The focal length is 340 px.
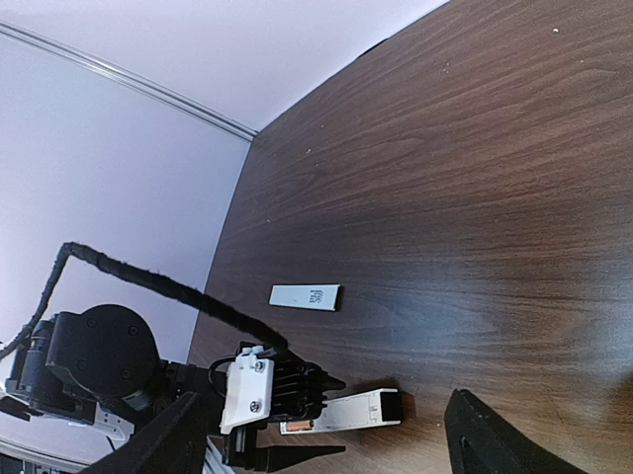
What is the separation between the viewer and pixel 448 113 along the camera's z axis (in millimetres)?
312

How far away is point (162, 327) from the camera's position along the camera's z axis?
0.760 metres

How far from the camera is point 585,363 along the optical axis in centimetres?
14.5

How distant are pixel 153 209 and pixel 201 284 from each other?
230 millimetres

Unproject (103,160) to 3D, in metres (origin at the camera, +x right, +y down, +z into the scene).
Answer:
(-0.551, -0.189, 0.711)

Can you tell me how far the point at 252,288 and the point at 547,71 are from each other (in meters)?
0.507

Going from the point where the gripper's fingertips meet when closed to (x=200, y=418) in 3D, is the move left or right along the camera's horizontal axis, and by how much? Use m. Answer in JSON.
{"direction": "left", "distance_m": 0.039}

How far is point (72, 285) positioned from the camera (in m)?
0.640

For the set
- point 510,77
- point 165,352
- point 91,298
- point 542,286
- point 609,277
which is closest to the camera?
point 609,277

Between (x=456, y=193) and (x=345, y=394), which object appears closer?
(x=456, y=193)

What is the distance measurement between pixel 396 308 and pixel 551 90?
23.6 cm

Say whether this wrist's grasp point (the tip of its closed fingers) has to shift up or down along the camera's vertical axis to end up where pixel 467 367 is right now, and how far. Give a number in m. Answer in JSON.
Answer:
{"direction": "down", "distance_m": 0.040}

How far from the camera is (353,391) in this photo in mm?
289

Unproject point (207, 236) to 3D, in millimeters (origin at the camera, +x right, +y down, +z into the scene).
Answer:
(-300, 3, 850)

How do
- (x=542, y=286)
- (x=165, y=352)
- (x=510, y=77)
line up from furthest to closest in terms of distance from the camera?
1. (x=165, y=352)
2. (x=510, y=77)
3. (x=542, y=286)

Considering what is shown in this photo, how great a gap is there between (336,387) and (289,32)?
0.590m

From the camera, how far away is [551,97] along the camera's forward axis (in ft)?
0.709

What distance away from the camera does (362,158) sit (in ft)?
1.355

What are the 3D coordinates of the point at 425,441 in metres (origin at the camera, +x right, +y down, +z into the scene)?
(0.078, 0.155, 0.210)

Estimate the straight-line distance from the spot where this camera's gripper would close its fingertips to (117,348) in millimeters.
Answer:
137

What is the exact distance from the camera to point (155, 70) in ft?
2.377

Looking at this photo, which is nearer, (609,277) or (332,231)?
(609,277)

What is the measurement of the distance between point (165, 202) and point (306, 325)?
59.4 centimetres

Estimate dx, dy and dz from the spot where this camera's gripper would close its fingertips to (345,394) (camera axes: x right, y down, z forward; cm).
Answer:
(2.1, 9.8, 20.4)

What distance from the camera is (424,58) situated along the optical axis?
0.376 m

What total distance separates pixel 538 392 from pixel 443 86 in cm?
31.2

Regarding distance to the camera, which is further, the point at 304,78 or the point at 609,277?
the point at 304,78
